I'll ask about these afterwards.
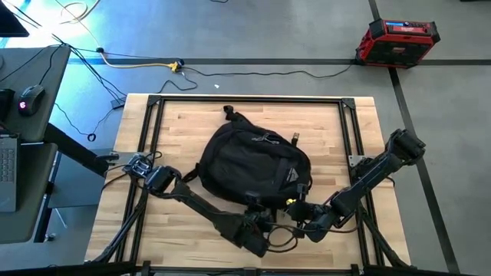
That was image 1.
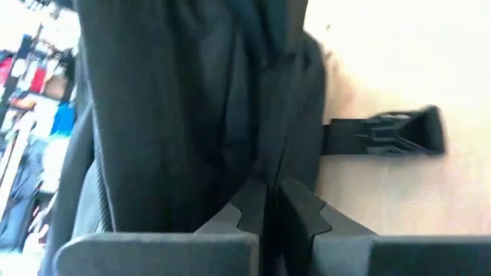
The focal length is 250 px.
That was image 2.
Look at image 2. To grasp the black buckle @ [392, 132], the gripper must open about 2.4 centimeters.
